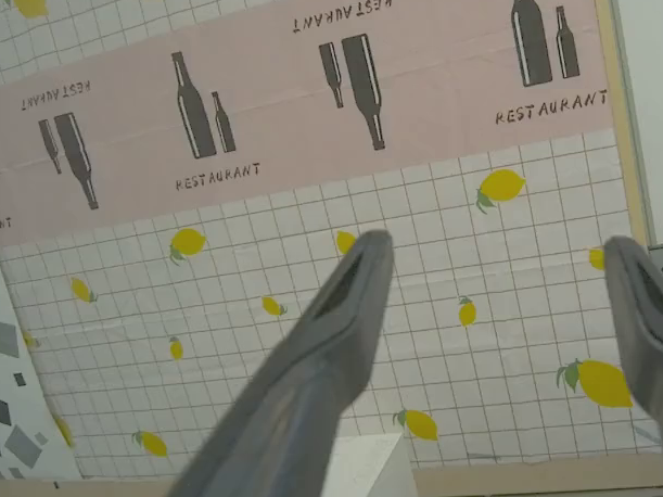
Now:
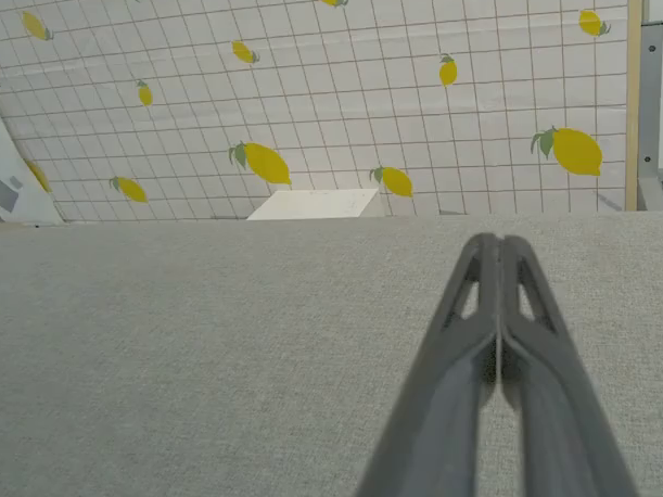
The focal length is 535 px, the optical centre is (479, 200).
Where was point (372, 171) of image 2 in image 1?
[395, 415]
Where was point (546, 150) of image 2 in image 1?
[572, 383]
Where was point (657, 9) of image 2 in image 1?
[662, 234]
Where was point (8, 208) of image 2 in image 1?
[29, 464]
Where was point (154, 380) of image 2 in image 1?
out of view
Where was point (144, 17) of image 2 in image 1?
[183, 278]
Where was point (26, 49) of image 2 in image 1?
[70, 310]
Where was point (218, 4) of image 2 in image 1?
[251, 264]
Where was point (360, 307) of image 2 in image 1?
out of view
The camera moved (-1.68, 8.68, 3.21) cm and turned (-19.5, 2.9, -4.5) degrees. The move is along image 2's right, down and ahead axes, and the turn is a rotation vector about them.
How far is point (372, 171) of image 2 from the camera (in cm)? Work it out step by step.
Match in image 1: (395, 415)
Lens distortion: small
With the camera's turn undone = (395, 415) rotated by (19.5, -2.9, 4.5) degrees = (365, 216)
Shift in y = 216 - 171 = 45 px
Pixels from centre = 216 - 200 = 16 px
Depth = (focal length · move down - pixels from centre · move ahead) / shift = (535 · 8.68 - 16 · 3.21) / 45 = (4643.8 - 51.36) / 45 = 4592.44 / 45 = 102.1 cm
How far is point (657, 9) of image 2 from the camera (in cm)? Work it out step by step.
Match in image 1: (662, 234)
Lens distortion: small
With the camera's turn undone = (662, 234) rotated by (19.5, -2.9, 4.5) degrees = (641, 63)
Shift in y = 63 - 9 = 54 px
Pixels from centre = 63 - 200 = -137 px
Depth = (focal length · move down - pixels from centre · move ahead) / shift = (535 · 8.68 - (-137) · 3.21) / 54 = (4643.8 - (-439.77)) / 54 = 5083.57 / 54 = 94.1 cm
